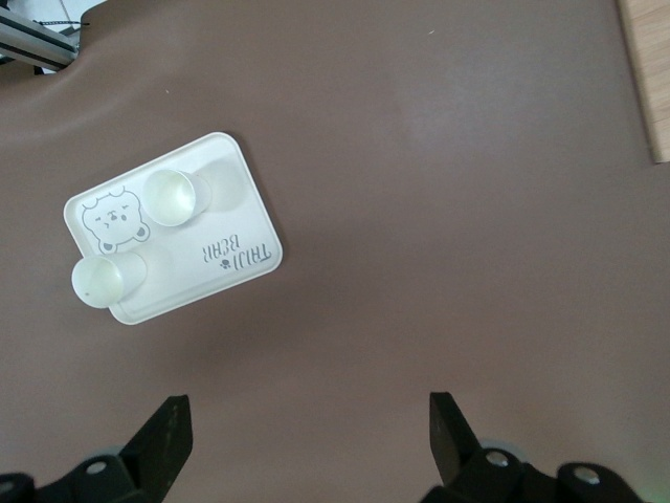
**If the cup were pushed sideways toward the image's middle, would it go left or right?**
Right

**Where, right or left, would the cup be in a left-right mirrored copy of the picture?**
Right

